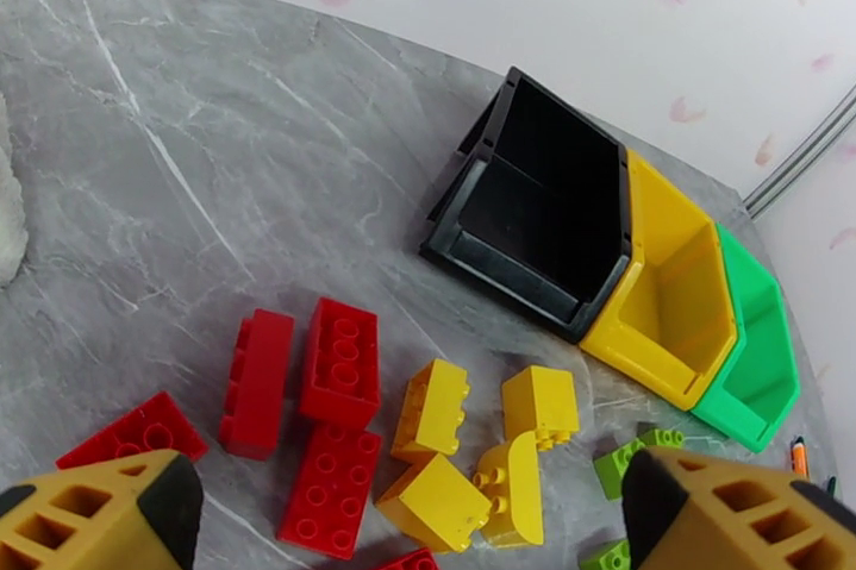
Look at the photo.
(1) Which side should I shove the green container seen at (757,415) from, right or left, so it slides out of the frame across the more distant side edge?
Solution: right
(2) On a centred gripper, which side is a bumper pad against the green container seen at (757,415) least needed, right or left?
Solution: left
